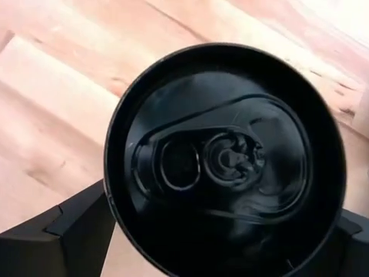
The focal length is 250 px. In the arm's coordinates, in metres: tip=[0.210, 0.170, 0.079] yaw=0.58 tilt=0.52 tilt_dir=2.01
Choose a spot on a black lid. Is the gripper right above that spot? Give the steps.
Black lid: at (225, 157)
Spot straight below the gripper: (191, 182)
Gap right in the image ≈ 0.007 m
Gap up in the image ≈ 0.009 m
Image right, in the arm's axes = (cos(yaw), sin(yaw)) = (cos(0.58), sin(0.58)) = (0.836, 0.548)
Image up, in the arm's axes = (-sin(yaw), cos(yaw)) = (-0.548, 0.836)
Move = gap right * image right + gap up * image up = 0.007 * (0.836, 0.548) + 0.009 * (-0.548, 0.836) = (0.001, 0.011) m
New position = tip + move = (0.210, 0.170) + (0.001, 0.011) = (0.211, 0.181) m
Length of the move = sqrt(0.001^2 + 0.011^2) = 0.011 m
Lined up (within 0.02 m)? 0.011 < 0.02, so yes
